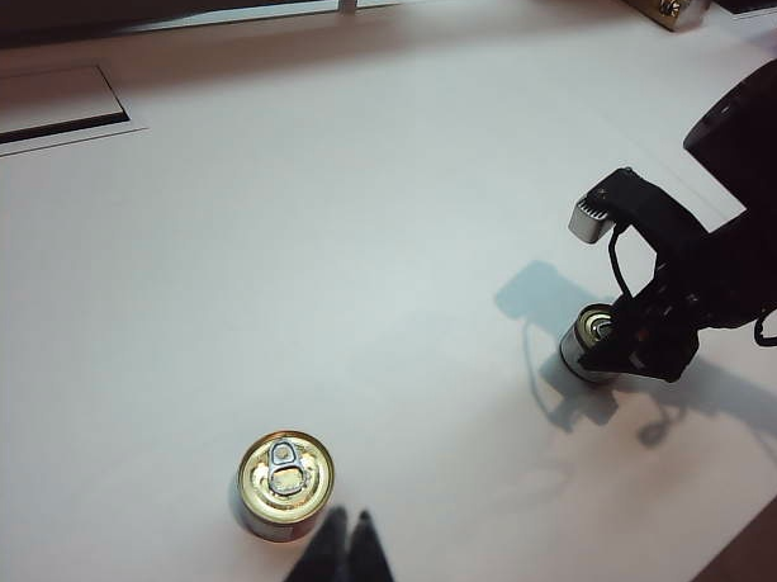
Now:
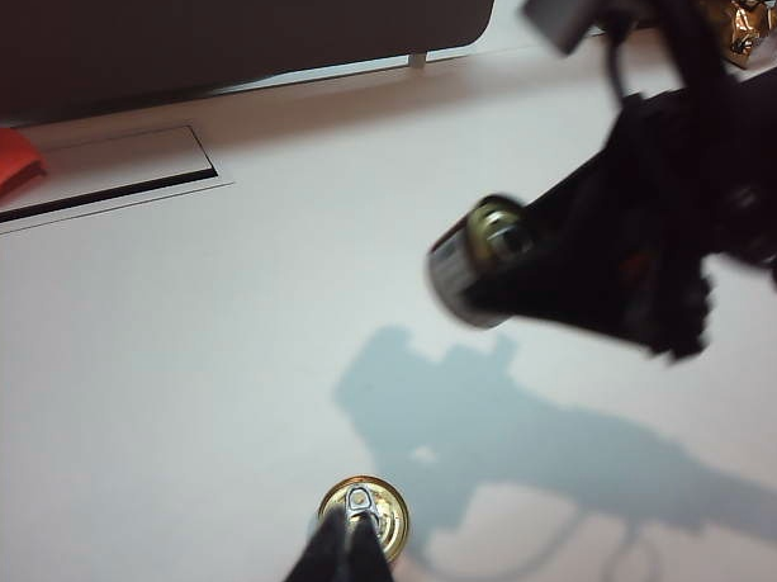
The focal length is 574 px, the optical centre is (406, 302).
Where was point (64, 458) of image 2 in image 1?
out of view
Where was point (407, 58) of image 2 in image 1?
[337, 3]
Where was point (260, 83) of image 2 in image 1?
[177, 22]
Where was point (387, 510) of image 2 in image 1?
[311, 463]
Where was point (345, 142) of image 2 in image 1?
[270, 89]
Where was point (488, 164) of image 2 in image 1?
[420, 118]
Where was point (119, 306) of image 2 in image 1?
[19, 260]
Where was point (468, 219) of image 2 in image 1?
moved
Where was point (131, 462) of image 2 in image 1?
[35, 425]
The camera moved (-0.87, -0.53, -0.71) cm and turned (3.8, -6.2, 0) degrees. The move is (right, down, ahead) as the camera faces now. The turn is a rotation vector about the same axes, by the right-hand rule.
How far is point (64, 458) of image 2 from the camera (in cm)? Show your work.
Same point in image 1: out of view, so can't triangulate
Depth: about 37.5 cm
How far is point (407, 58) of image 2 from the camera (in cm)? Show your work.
Same point in image 1: (337, 3)
Lens distortion: small
With the camera's turn undone = (337, 3) rotated by (-3.8, 6.2, 0) degrees = (401, 52)
Shift in x = 401 - 407 = -6 px, too small to triangulate
Depth: about 78.5 cm
